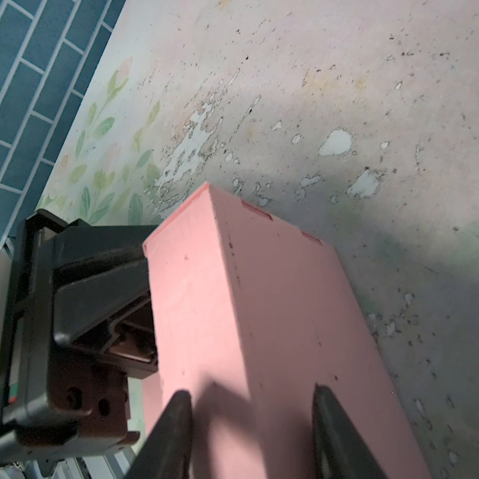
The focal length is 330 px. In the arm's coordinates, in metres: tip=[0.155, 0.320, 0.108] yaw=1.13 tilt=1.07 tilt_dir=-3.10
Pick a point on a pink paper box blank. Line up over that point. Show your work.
Pink paper box blank: at (261, 330)
Going straight down, the gripper lands at: (244, 406)
Error right in the picture ≈ 0.005 m
Error up in the picture ≈ 0.019 m
Picture right, in the arm's axes = (cos(yaw), sin(yaw)) = (cos(1.13), sin(1.13)) = (0.427, 0.904)
Picture up, in the arm's axes = (-sin(yaw), cos(yaw)) = (-0.904, 0.427)
Move = error right × picture right + error up × picture up = 0.005 × (0.427, 0.904) + 0.019 × (-0.904, 0.427) = (-0.015, 0.013) m
New position = tip + move = (0.155, 0.320) + (-0.015, 0.013) = (0.140, 0.333) m
Distance to move = √((-0.015)² + 0.013²) = 0.01985 m
Lined up before the move (within 0.02 m)? 0.01985 < 0.02, so yes
